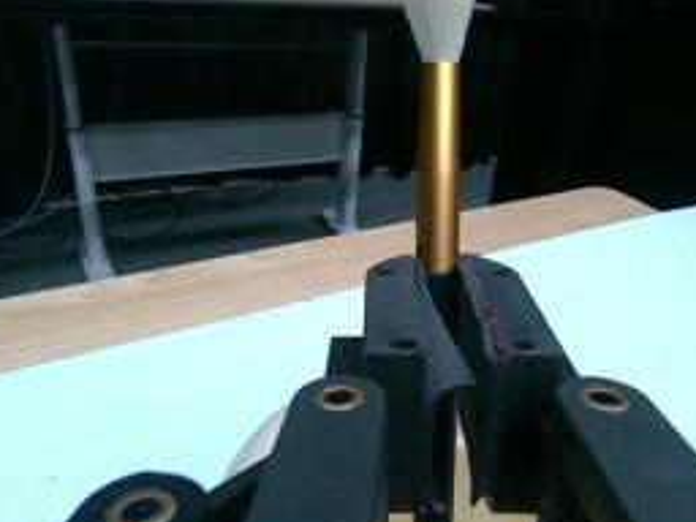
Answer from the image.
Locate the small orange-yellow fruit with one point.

I can't answer that: there isn't a small orange-yellow fruit in the photo.

Find a makeup brush and give the pixel.

436,159

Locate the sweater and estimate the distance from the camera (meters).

I can't spot any sweater.

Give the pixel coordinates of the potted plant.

I can't see the potted plant here.

